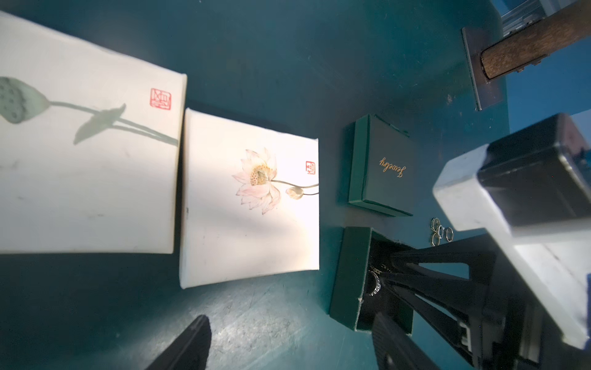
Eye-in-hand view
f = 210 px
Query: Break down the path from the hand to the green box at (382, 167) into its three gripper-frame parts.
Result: right 9.0 centimetres / up 1.9 centimetres / forward 13.3 centimetres
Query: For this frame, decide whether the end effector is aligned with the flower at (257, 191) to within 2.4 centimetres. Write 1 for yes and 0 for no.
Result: 0
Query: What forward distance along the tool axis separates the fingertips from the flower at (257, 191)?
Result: 5.0 centimetres
